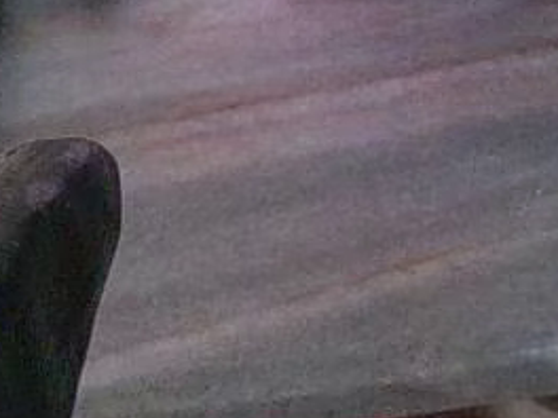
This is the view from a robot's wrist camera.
closer to camera: the point at (394, 340) or the point at (30, 93)?
[A] the point at (30, 93)
[B] the point at (394, 340)
B

i need the depth for the point at (432, 104)
[A] 19.5 cm
[B] 36.8 cm
A

Could you tell me how far apart the point at (328, 30) and the point at (89, 239) really are?
[A] 13.8 cm
[B] 6.6 cm
A

The point at (235, 5) and the point at (89, 239): which of them is farther from the lens?
[A] the point at (89, 239)
[B] the point at (235, 5)
B

Distance of the point at (328, 30) from camera < 10 cm?
[A] No
[B] Yes
A

How far back from the lens is the point at (155, 383)?
[A] 6.1 cm
[B] 15.3 cm
[C] 9.7 cm
B

